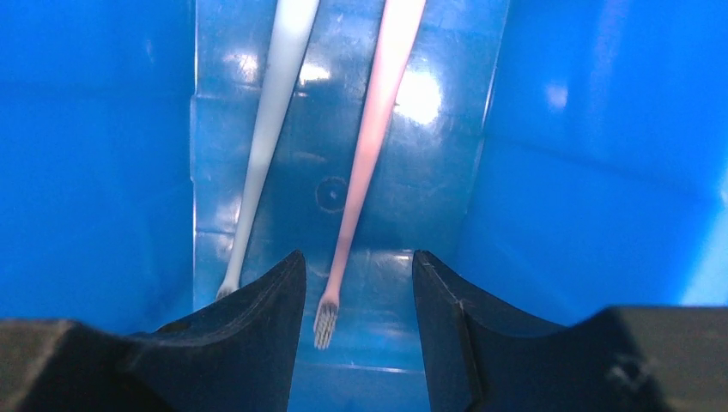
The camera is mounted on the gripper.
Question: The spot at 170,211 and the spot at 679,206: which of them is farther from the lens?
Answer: Probably the spot at 170,211.

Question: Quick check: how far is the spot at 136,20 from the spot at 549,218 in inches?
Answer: About 5.4 inches.

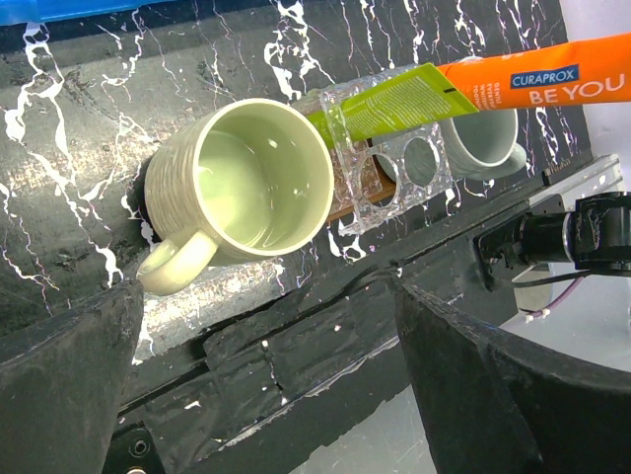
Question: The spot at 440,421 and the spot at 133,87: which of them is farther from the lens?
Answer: Probably the spot at 133,87.

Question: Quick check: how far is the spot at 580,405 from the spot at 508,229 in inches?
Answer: About 21.0 inches.

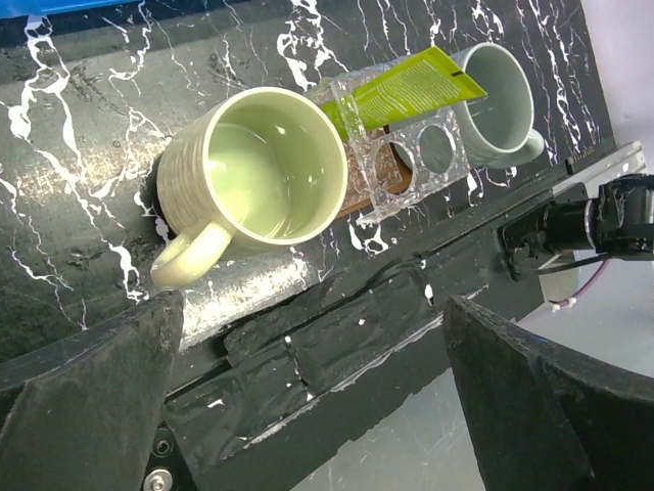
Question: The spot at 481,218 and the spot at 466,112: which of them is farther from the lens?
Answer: Probably the spot at 481,218.

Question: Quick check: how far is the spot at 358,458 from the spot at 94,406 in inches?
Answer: About 14.2 inches.

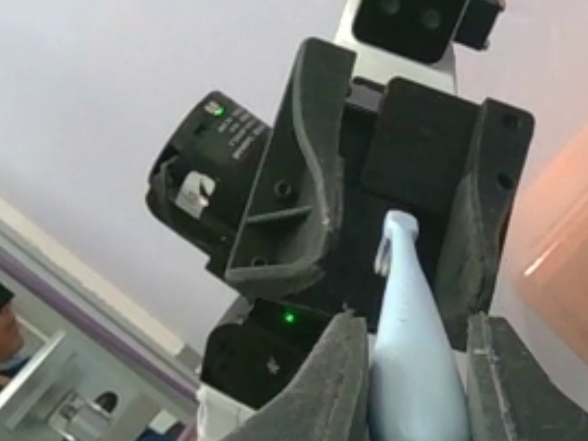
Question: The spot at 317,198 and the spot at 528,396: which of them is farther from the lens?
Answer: Probably the spot at 317,198.

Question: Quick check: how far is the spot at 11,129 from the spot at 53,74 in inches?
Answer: About 2.4 inches.

